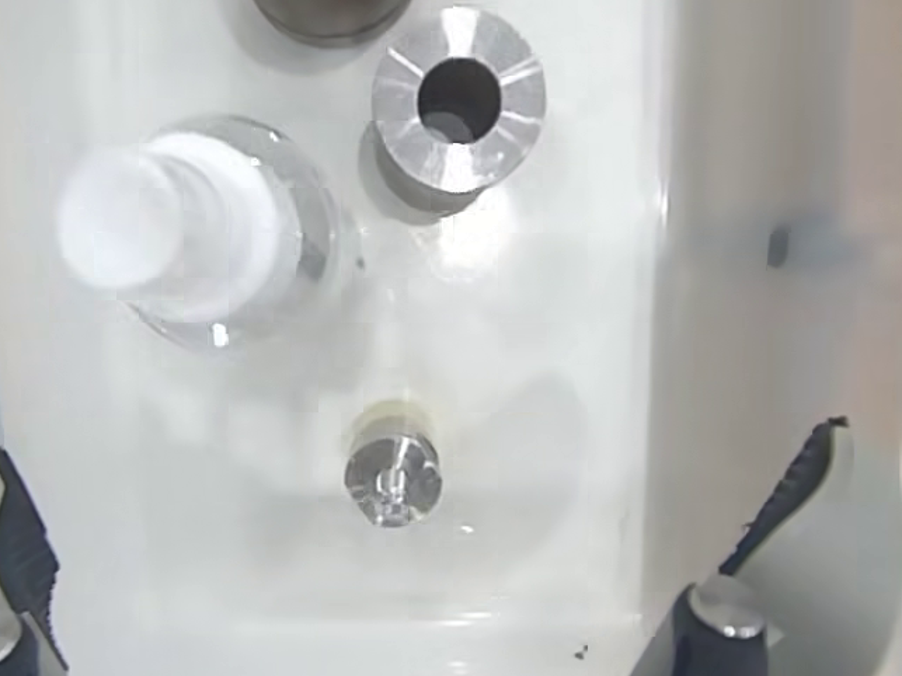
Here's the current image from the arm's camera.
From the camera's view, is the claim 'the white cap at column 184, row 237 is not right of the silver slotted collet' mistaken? no
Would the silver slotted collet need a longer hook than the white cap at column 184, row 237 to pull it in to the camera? yes
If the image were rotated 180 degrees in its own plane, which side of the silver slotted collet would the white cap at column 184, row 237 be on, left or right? right
